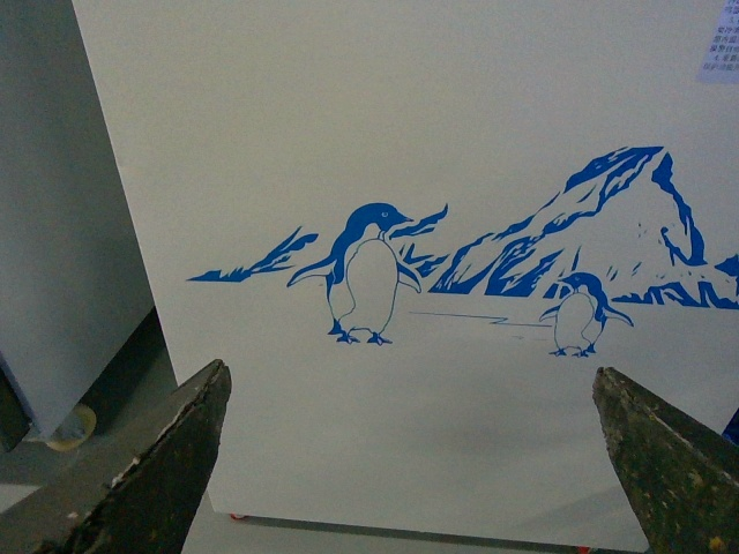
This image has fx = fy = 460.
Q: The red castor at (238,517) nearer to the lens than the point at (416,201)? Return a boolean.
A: False
